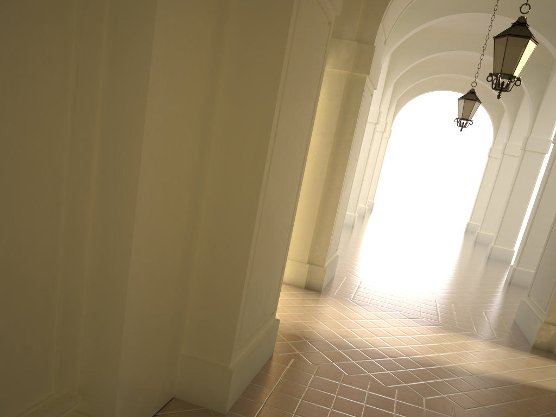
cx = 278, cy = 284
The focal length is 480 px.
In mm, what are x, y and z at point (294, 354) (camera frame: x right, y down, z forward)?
(189, 831, 5608)

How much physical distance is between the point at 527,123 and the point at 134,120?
19125 mm

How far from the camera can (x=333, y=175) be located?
25.9ft

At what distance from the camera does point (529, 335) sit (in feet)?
25.8

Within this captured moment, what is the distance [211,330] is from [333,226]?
178 inches

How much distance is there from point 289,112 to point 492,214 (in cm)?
1760

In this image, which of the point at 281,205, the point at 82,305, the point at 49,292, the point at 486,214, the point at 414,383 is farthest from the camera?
the point at 486,214

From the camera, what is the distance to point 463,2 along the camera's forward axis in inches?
445

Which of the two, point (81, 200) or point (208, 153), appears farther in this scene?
point (208, 153)

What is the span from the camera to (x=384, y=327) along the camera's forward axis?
717 centimetres

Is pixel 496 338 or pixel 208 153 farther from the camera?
pixel 496 338

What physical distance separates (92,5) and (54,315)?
1.77 meters

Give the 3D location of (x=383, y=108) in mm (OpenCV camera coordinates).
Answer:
(4277, -7166, 19356)

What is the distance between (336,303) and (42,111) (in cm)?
595

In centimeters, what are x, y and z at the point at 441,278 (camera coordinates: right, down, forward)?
(390, -15, 1136)

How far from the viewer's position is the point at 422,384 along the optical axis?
18.0 feet

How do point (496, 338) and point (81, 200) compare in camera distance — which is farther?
point (496, 338)

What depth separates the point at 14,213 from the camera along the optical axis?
7.96 ft

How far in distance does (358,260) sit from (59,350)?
30.0ft

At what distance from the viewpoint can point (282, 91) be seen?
3598 millimetres

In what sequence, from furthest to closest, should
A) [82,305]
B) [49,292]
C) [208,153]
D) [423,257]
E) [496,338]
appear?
1. [423,257]
2. [496,338]
3. [208,153]
4. [82,305]
5. [49,292]

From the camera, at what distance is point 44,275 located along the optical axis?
2.75 meters

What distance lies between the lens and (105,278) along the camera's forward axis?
9.99ft
